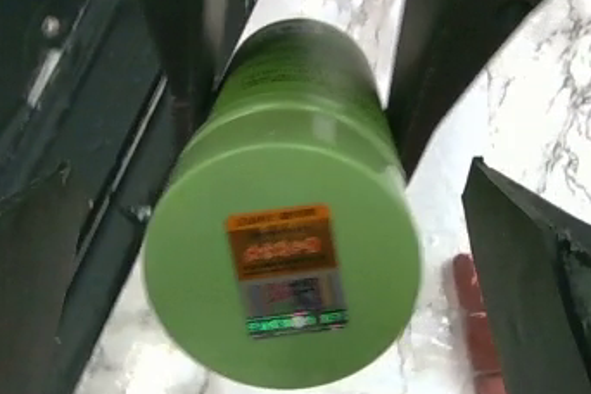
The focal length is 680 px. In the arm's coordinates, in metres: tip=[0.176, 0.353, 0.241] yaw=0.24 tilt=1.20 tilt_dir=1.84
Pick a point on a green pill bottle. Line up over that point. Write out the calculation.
Green pill bottle: at (284, 242)
Going straight down, the gripper lands at: (270, 188)
Offset right in the image ≈ 0.005 m
Offset up in the image ≈ -0.016 m
Image right, in the arm's axes = (cos(yaw), sin(yaw)) = (cos(0.24), sin(0.24)) = (0.971, 0.238)
Image up, in the arm's axes = (-sin(yaw), cos(yaw)) = (-0.238, 0.971)
Move = offset right × image right + offset up × image up = 0.005 × (0.971, 0.238) + (-0.016) × (-0.238, 0.971) = (0.009, -0.014) m
New position = tip + move = (0.176, 0.353) + (0.009, -0.014) = (0.185, 0.339) m
Length of the move = √(0.009² + (-0.014)²) = 0.017 m
Lined up to begin with (within 0.02 m)? 0.017 < 0.02, so yes
